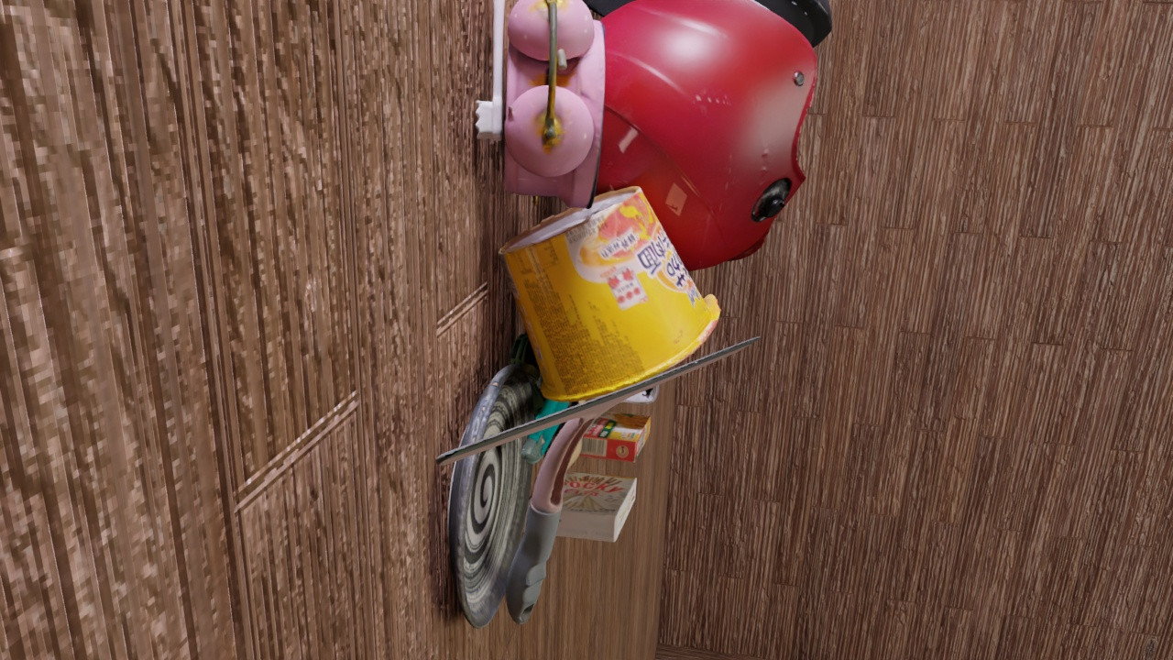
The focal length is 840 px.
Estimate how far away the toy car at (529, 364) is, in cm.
66.2
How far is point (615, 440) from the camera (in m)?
0.981
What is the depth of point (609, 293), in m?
0.537
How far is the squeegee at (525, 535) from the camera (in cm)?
55.6
